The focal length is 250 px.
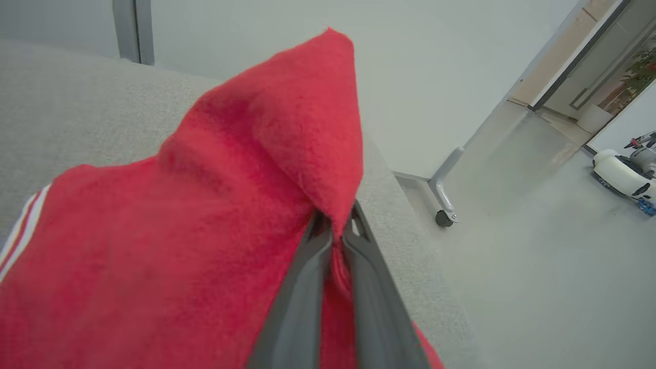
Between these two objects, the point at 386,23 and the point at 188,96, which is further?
the point at 386,23

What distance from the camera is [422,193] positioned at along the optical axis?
1090 mm

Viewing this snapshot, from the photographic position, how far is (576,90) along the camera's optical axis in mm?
3163

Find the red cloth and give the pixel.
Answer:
(205, 231)

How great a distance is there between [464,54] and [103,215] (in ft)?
2.748

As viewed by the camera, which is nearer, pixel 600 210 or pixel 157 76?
pixel 157 76

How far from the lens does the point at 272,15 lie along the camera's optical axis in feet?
1.882

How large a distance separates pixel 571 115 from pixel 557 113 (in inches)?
12.40

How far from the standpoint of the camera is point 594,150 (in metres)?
2.833

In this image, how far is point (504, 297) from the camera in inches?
30.99

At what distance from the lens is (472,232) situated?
1000mm

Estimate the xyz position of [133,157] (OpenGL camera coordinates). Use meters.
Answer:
(-0.169, 0.022, -0.217)

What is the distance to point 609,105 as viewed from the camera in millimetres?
3005

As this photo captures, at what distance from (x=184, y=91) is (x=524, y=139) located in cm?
279.2

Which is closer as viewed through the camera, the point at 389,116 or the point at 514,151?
the point at 389,116

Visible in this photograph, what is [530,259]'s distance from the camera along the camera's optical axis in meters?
1.007

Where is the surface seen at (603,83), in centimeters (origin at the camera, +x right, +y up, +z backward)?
(353.1, 127.7, -306.7)

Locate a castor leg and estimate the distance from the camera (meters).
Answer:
(443,200), 0.966 meters

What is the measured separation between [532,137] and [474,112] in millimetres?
2234
